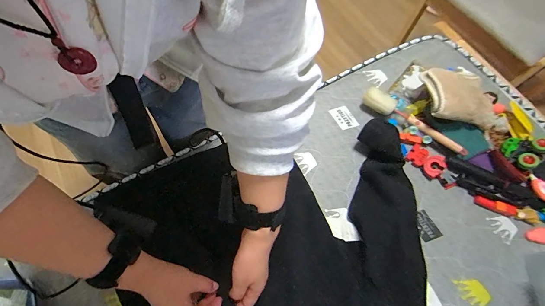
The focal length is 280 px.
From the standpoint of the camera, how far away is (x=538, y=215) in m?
0.621

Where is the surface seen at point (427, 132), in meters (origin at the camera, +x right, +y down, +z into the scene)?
(0.378, -0.050, 0.685)

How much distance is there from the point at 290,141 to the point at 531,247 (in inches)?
25.80

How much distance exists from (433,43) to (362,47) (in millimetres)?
752

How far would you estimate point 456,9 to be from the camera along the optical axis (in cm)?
103.0

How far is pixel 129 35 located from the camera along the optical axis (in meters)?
0.183

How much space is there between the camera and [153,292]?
13.76 inches

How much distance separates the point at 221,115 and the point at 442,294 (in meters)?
0.592

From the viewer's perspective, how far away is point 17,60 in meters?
0.174

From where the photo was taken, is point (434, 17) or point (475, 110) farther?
point (434, 17)

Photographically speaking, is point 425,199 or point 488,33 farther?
point 488,33

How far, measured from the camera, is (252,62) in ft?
0.757

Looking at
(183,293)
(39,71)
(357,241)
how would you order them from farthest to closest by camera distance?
(357,241) → (183,293) → (39,71)

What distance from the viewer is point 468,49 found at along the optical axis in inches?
33.42

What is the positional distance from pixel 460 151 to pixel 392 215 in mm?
234

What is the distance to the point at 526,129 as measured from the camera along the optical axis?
66.8cm

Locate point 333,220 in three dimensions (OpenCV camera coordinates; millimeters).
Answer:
(135, 150, 625)

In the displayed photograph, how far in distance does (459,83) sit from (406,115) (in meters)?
0.128

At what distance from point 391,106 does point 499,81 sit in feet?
1.205

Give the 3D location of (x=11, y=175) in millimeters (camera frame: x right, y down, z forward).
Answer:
(-232, 20, 249)

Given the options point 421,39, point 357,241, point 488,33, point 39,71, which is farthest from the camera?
point 488,33

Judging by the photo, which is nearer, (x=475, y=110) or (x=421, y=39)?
(x=475, y=110)

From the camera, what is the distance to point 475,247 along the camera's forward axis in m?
0.612
